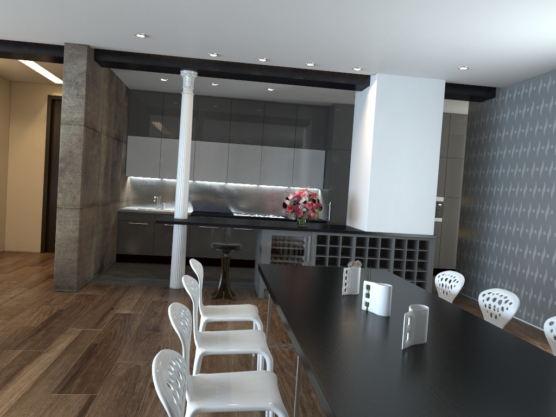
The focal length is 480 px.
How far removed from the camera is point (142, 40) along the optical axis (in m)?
5.45

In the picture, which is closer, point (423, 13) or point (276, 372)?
point (276, 372)

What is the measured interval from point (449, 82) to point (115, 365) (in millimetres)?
5526

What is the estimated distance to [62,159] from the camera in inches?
228

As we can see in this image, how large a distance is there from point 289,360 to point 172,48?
381 cm

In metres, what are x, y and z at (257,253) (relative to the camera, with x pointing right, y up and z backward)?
(-0.30, -0.64, -6.87)

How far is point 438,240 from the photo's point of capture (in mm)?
8832

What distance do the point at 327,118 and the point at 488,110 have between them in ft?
9.55

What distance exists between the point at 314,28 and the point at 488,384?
12.3 ft

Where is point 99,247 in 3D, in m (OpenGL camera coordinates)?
(-2.57, -0.56, -6.92)

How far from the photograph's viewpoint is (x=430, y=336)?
2429 millimetres

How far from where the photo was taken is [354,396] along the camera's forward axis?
165 cm

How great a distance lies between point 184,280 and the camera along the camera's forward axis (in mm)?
2933

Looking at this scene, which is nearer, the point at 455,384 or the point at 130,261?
the point at 455,384

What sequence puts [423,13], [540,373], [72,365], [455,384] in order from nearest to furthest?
[455,384] → [540,373] → [72,365] → [423,13]

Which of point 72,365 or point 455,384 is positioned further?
point 72,365

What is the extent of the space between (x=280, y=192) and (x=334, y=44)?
438 cm

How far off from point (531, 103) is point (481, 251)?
2131mm

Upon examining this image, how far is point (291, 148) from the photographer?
884 centimetres

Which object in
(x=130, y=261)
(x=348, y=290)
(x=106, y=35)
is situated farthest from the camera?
(x=130, y=261)

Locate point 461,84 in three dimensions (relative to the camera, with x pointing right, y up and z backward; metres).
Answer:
(2.54, 1.71, -6.68)

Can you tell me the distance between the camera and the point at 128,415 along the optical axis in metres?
2.91

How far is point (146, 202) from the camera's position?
8.93 metres
